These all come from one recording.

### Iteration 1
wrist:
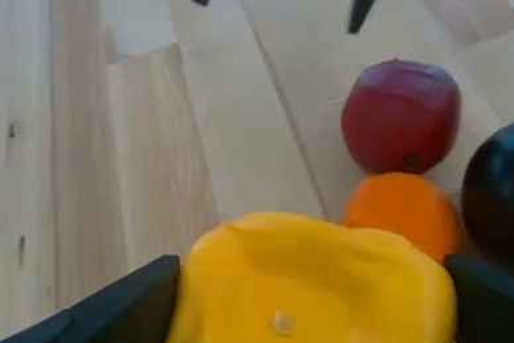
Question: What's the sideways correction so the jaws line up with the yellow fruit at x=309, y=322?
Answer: Left: 3 millimeters.

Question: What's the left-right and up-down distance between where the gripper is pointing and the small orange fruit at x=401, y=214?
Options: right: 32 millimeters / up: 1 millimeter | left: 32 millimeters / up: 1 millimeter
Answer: right: 32 millimeters / up: 1 millimeter


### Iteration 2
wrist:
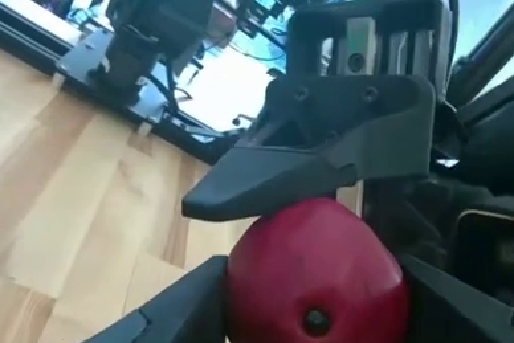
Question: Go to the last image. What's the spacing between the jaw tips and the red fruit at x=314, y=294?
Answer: 21 millimeters.

